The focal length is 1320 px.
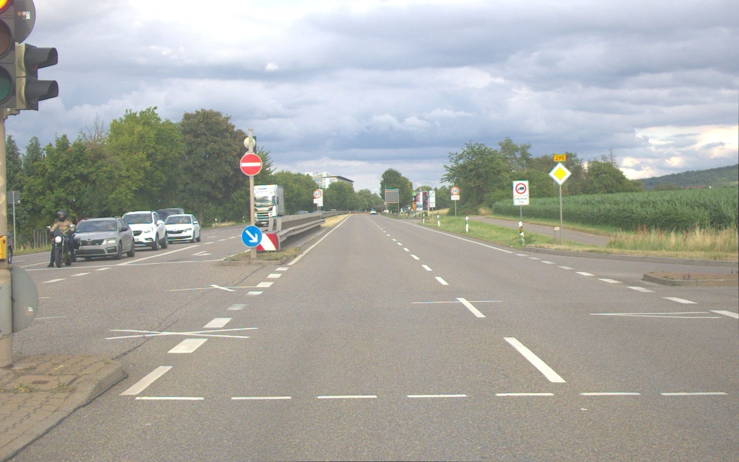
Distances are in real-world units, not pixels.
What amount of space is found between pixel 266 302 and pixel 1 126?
10.5 m

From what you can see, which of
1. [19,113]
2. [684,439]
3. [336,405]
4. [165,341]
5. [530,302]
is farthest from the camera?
[530,302]

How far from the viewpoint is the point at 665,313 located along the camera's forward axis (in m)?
19.4

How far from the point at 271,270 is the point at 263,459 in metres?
23.0

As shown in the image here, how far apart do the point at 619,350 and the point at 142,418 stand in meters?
6.24

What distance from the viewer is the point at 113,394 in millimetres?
10746

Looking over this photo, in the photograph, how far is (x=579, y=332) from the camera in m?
16.4

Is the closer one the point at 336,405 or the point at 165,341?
the point at 336,405

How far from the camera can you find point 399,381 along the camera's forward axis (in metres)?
11.6

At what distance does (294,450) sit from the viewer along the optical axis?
8.48 metres

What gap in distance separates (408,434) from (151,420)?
1.96 meters

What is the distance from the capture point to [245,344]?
48.8 feet

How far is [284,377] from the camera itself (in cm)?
1195

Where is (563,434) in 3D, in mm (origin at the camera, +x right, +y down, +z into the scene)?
(1326, 1392, 8895)

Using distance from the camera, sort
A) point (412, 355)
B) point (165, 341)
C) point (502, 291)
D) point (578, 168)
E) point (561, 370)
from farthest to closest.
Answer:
point (578, 168), point (502, 291), point (165, 341), point (412, 355), point (561, 370)

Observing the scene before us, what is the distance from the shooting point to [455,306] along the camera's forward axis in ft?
67.3

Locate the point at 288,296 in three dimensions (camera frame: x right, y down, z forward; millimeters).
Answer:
(-1378, 1220, 23181)

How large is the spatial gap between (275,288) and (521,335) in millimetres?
10208

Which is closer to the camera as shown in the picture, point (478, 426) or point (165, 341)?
point (478, 426)

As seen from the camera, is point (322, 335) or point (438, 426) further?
point (322, 335)

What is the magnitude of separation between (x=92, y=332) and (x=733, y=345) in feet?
25.5

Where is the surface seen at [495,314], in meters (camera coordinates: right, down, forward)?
(1.86, 1.27, 19.10)

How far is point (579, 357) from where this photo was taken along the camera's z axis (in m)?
13.5
